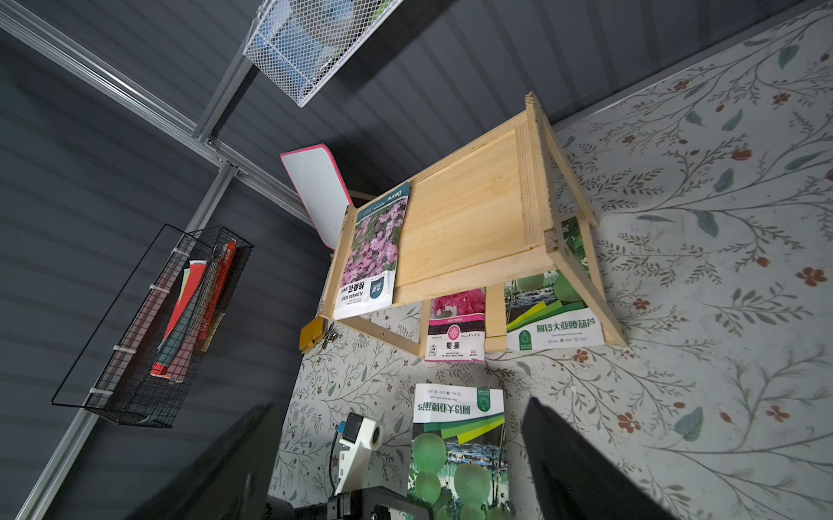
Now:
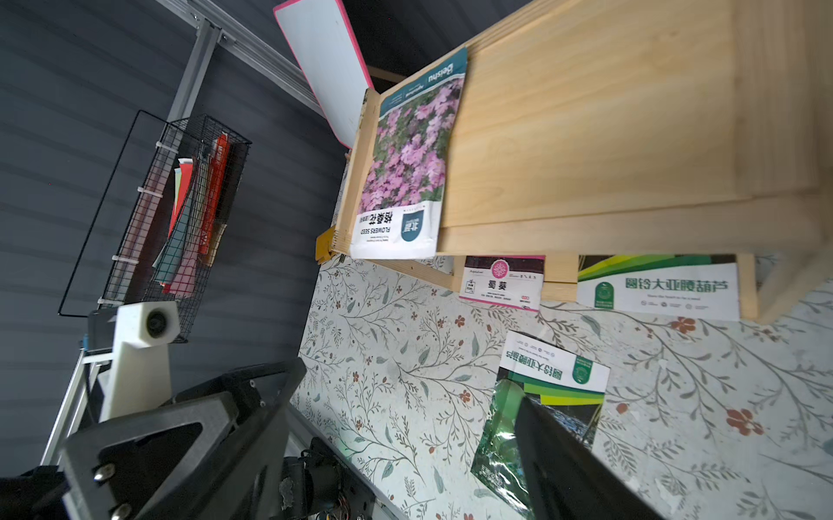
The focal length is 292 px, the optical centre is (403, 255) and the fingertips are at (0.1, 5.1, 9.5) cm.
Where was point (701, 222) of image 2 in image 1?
[515, 262]
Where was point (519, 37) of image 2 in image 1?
[436, 177]
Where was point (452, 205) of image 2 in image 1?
[402, 272]
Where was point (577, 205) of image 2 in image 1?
[465, 262]
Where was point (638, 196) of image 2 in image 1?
[491, 253]
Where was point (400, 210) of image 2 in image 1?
[369, 280]
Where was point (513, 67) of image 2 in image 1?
[433, 192]
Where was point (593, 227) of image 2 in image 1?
[472, 272]
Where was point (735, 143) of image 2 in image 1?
[523, 225]
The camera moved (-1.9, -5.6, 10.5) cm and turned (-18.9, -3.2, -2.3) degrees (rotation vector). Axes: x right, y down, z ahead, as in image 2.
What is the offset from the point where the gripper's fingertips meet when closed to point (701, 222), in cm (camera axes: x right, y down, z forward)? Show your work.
Match in image 1: (515, 262)
Lens distortion: small
With the camera's turn undone = (515, 262) rotated by (18.9, 3.2, 2.3) degrees = (542, 167)
Shift in x = 542 - 701 = -159 px
Pixels from centre = 542 - 403 = 139 px
Depth = (focal length · move right - pixels from centre · move ahead) / shift = (292 · (-1.9) - 139 · 10.5) / (-159) = (-554.8 - 1459.5) / (-159) = -2014.3 / (-159) = 12.7 cm
Right of the camera = (x - centre x) · depth / focal length = (701 - 403) · 12.7 / 292 = 13.0 cm
Down from the camera = (y - centre y) · depth / focal length = (222 - 255) · 12.7 / 292 = -1.4 cm
From the fingertips = (right, down, depth) - fingertips = (13.0, -1.4, 12.7) - (0.1, 5.1, 9.5) = (12.9, -6.5, 3.2) cm
Would closing now pinch that exact spot? no
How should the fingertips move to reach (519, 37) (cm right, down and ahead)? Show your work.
Match in image 1: (436, 177)
Lens distortion: small
With the camera's turn undone = (436, 177) rotated by (18.9, 3.2, 2.3) degrees = (465, 60)
Shift in x = 465 - 519 = -54 px
Pixels from centre = 465 - 403 = 62 px
Depth = (focal length · move right - pixels from centre · move ahead) / shift = (292 · (-1.9) - 62 · 10.5) / (-54) = (-554.8 - 651) / (-54) = -1205.8 / (-54) = 22.3 cm
Right of the camera ≈ 8.9 cm
Down from the camera ≈ -15.5 cm
From the fingertips = (right, down, depth) - fingertips = (8.9, -15.5, 22.3) - (0.1, 5.1, 9.5) = (8.8, -20.6, 12.8) cm
Would closing now pinch that exact spot? no
